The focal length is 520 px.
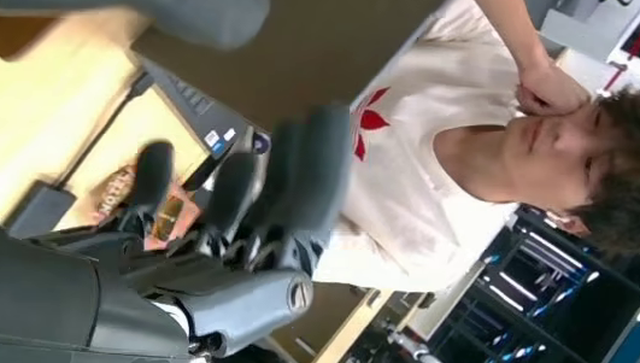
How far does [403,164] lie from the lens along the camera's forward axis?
83.7 centimetres

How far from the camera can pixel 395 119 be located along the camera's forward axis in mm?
855

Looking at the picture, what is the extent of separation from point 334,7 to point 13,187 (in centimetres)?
33.8

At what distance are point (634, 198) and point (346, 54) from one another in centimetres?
45.3

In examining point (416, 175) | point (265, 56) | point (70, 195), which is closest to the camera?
point (265, 56)

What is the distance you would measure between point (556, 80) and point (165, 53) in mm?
524

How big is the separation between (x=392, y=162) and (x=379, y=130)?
0.190 ft

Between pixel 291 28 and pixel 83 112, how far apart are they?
23.0 cm

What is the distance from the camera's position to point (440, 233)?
0.825m

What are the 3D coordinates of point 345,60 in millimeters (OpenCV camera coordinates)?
(16, -82, 353)

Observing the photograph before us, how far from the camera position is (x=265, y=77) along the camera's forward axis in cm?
37.3

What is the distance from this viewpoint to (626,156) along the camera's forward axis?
0.638 metres

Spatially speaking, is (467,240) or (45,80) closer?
(45,80)

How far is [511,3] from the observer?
680 millimetres

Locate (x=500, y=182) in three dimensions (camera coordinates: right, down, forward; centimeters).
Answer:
(25.3, 0.1, 76.9)

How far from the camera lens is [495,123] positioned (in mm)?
839

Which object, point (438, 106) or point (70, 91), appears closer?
point (70, 91)

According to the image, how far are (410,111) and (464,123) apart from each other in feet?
0.278

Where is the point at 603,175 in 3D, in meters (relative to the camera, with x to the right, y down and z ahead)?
(0.333, -0.008, 0.655)

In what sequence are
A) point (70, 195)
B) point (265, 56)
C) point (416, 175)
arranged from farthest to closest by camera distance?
1. point (416, 175)
2. point (70, 195)
3. point (265, 56)

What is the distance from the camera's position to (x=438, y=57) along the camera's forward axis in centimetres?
87.4

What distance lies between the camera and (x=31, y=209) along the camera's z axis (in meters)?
0.478
